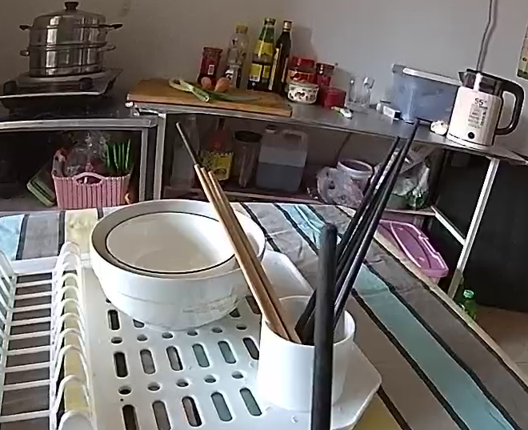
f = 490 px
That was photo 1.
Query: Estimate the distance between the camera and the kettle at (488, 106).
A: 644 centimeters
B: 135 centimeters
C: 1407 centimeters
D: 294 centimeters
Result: B
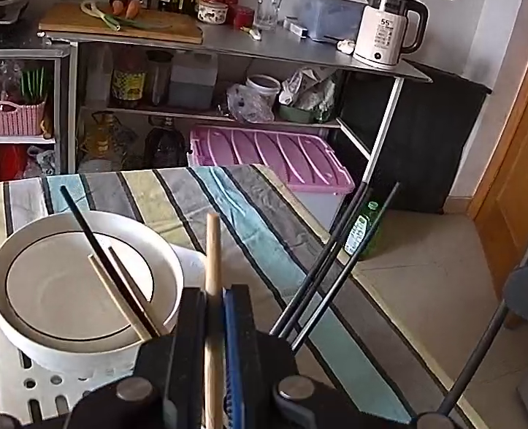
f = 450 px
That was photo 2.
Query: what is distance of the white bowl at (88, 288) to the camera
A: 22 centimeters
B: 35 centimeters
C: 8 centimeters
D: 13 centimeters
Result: B
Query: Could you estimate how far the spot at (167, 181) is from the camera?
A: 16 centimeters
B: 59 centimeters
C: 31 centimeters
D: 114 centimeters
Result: B
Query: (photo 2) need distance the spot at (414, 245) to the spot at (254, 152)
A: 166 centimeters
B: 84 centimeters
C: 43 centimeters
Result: B
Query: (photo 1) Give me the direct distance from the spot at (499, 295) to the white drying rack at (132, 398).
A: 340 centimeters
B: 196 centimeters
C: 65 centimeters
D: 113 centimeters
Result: B
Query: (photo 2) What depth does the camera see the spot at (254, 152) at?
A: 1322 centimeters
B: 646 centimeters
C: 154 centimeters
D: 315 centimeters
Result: C
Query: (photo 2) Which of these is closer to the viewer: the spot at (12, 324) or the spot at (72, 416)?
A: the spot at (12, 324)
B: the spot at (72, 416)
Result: B
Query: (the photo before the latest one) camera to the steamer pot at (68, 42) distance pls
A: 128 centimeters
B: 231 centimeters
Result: A
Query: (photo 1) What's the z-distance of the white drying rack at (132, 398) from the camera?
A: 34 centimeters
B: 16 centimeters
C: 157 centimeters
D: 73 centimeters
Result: A
